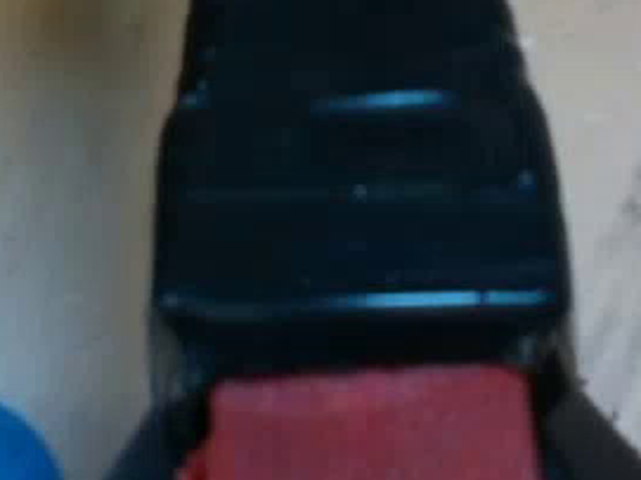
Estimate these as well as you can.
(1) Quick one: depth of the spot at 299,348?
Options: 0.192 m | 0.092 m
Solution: 0.092 m
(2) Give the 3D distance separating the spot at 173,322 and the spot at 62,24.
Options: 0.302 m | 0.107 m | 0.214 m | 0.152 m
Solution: 0.214 m
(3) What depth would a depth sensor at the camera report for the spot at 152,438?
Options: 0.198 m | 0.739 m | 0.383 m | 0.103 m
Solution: 0.103 m
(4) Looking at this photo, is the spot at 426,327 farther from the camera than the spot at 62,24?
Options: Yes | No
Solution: No
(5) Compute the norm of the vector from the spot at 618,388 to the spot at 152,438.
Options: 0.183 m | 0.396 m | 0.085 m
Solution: 0.183 m
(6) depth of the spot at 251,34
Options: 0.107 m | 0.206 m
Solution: 0.107 m
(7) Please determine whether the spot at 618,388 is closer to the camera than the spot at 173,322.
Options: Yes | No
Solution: No
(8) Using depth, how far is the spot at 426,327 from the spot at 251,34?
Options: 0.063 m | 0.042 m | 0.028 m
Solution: 0.028 m
